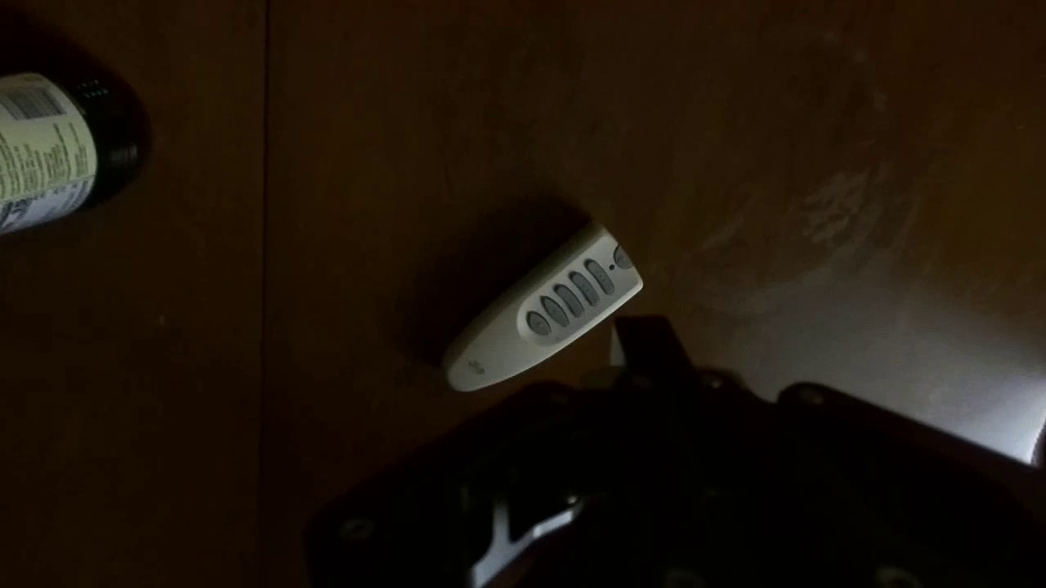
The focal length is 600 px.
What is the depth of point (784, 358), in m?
0.414
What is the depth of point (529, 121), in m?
0.331
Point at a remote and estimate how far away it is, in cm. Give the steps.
Position in the image: (586, 280)
Endpoints: (451, 387), (623, 250)
Apparent span = √((623 - 451)² + (387 - 250)²) = 220 px
True span ≈ 13.8 cm
Distance from the camera = focal length · true span / apparent span = 600 · 13.8 / 220 = 37.6 cm
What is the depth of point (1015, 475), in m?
0.097
